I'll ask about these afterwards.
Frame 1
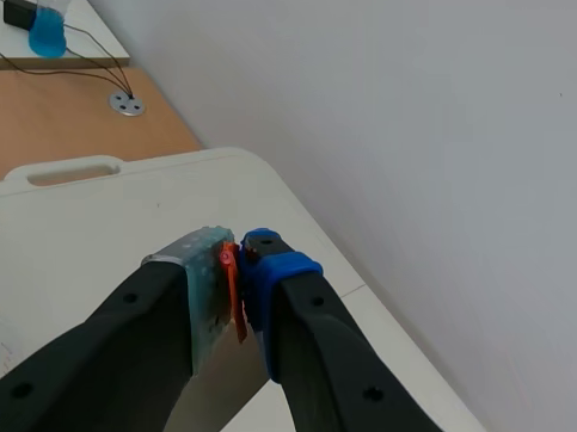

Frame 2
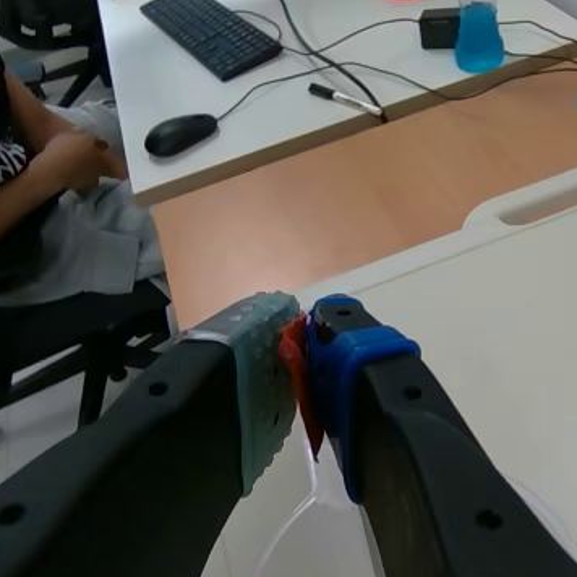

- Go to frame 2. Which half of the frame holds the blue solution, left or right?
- right
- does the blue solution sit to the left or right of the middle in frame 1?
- left
